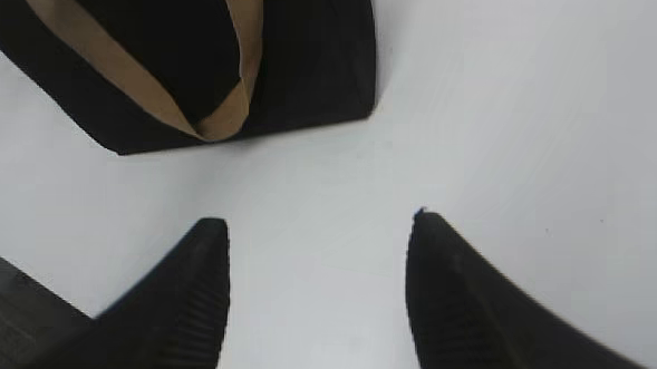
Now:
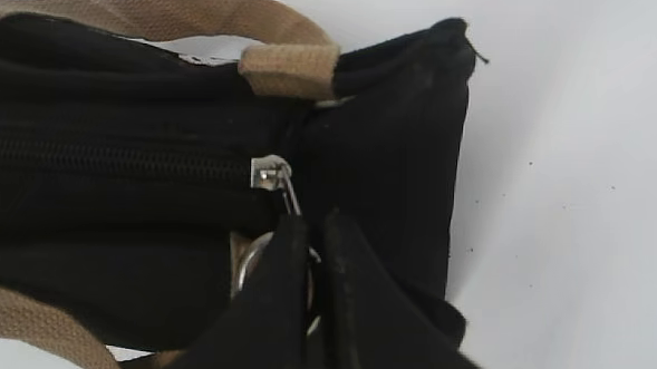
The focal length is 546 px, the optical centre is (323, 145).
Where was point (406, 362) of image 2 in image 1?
on the gripper
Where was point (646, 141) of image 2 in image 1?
out of view
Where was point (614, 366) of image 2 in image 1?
[521, 100]
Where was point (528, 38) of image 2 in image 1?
out of view
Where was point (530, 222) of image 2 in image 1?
[450, 30]
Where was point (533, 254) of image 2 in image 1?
[455, 47]
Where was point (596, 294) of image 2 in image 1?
[500, 61]
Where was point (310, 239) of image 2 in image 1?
on the gripper
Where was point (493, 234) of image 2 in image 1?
[428, 42]
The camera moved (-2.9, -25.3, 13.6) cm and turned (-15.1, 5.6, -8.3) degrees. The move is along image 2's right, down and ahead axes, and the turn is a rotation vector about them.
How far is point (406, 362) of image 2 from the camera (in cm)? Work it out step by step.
In image 1: it moves with the camera, so can't triangulate
Estimated depth ≈ 6.8 cm
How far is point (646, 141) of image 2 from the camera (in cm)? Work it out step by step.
In image 1: out of view, so can't triangulate
Estimated depth ≈ 30.7 cm
